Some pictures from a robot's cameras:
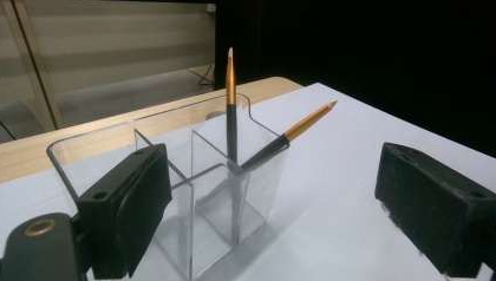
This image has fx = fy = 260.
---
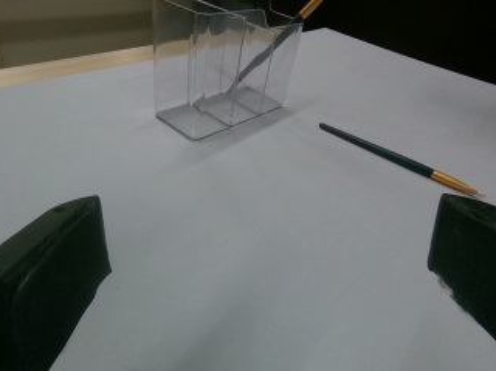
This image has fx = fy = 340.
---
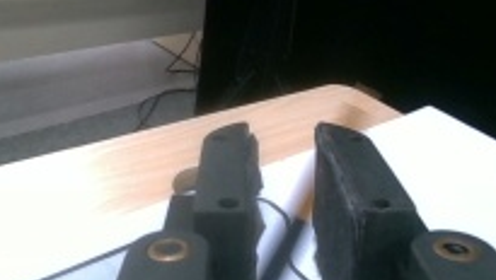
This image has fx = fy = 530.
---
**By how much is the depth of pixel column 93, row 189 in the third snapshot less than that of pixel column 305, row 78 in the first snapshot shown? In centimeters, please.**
92.0 cm

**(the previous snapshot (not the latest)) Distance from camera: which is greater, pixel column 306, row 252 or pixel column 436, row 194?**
pixel column 436, row 194

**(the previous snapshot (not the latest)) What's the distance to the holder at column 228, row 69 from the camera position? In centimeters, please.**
around 26.3 cm

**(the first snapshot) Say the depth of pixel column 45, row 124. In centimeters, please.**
around 121.8 cm

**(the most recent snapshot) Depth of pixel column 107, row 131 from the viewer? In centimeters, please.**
around 164.0 cm

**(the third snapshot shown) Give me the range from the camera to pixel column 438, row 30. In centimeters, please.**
around 112.0 cm

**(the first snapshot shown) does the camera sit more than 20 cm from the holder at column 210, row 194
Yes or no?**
no

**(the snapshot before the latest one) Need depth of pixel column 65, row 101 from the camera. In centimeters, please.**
around 30.1 cm

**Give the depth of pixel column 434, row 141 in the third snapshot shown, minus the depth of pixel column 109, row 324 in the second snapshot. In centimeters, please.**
27.9 cm

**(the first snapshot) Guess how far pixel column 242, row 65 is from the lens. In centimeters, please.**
around 138.4 cm

